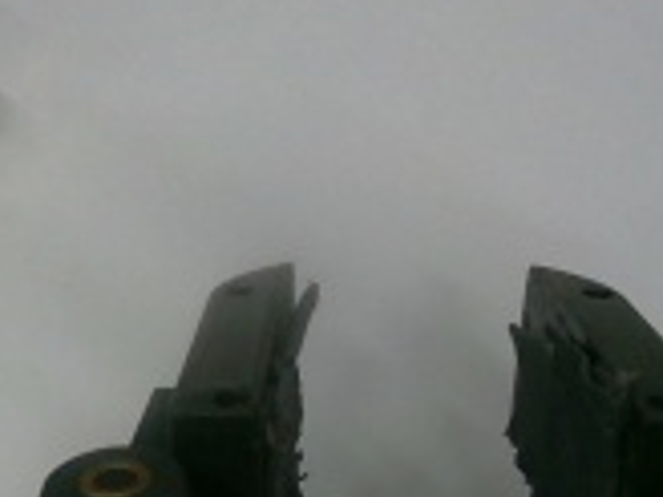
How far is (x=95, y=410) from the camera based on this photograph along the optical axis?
13.9cm

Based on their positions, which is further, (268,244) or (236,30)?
(236,30)

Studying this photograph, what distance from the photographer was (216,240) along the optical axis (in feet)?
0.517

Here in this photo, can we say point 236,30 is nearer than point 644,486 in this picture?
No

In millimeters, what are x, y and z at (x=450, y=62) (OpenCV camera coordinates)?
(24, -38, 183)

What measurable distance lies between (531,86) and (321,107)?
43mm

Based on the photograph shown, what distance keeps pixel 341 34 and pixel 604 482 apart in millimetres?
131

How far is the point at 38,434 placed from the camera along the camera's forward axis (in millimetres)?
136

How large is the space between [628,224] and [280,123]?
68mm

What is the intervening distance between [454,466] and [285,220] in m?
0.054

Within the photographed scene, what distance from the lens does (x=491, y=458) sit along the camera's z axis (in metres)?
0.136

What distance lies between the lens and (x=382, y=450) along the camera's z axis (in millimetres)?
136

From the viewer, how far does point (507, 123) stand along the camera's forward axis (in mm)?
174

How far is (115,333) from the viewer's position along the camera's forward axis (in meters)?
0.147

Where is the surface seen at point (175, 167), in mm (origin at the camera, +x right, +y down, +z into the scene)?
(-29, -15, 166)

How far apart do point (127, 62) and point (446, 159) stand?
6.8cm

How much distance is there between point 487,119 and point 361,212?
3.4cm

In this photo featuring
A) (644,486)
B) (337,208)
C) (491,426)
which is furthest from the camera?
(337,208)

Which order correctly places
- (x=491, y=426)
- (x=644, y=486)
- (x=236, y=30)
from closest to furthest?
(x=644, y=486) → (x=491, y=426) → (x=236, y=30)

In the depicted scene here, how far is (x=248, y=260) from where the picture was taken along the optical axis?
0.155 meters

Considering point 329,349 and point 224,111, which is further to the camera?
point 224,111

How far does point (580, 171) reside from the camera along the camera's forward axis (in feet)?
0.551

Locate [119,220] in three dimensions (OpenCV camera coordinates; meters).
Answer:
(-0.038, -0.005, 0.159)
